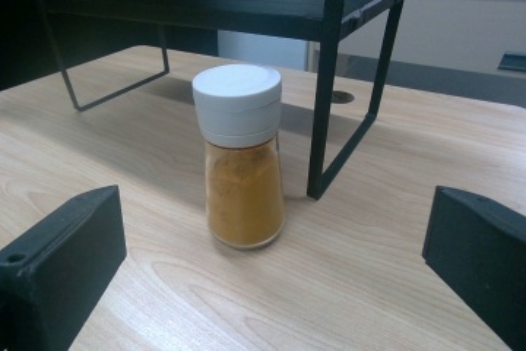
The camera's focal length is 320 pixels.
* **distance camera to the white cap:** 21 centimetres
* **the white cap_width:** 6 centimetres
